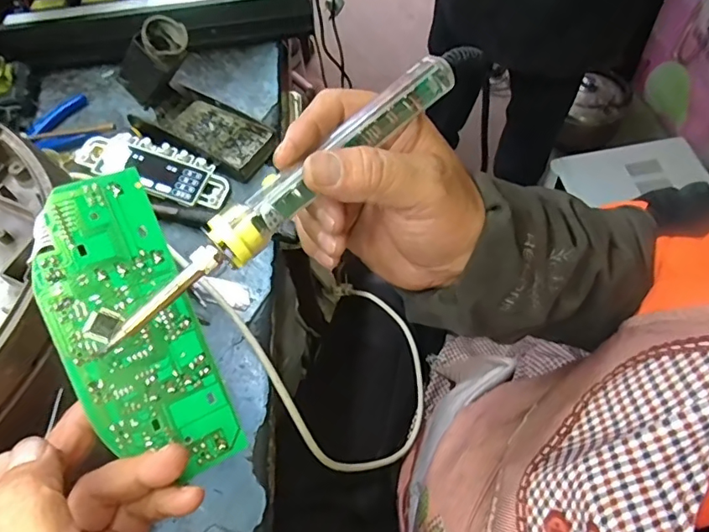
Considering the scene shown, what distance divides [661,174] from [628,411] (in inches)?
47.62

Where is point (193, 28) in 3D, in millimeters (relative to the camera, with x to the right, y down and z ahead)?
(-210, -309, 673)

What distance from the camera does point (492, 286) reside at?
0.288 metres

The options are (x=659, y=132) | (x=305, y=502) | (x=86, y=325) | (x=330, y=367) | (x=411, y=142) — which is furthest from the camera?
(x=659, y=132)

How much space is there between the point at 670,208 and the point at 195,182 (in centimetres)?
44.0

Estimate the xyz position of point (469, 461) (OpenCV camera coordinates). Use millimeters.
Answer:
(88, 150, 394)

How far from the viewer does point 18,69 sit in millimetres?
649

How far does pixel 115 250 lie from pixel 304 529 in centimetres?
35.9

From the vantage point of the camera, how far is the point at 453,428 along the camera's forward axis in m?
0.449

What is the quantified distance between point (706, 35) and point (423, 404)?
4.945 feet

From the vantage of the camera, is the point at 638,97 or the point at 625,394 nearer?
the point at 625,394

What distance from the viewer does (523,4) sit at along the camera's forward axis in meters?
0.836

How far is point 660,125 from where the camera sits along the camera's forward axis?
1679 millimetres

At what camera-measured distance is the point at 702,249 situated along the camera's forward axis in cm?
29.9

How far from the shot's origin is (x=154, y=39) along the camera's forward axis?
511 mm

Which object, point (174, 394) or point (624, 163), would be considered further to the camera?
point (624, 163)

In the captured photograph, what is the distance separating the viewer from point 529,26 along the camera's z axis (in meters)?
0.877

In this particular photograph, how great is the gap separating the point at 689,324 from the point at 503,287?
9.1 centimetres

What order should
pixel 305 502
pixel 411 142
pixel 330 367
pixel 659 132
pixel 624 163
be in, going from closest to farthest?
pixel 411 142 < pixel 305 502 < pixel 330 367 < pixel 624 163 < pixel 659 132

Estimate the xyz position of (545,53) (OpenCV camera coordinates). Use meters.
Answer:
(0.348, -0.387, 0.939)

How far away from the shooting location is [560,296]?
321 mm

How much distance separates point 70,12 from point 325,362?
1.815 feet

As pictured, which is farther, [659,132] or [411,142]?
[659,132]
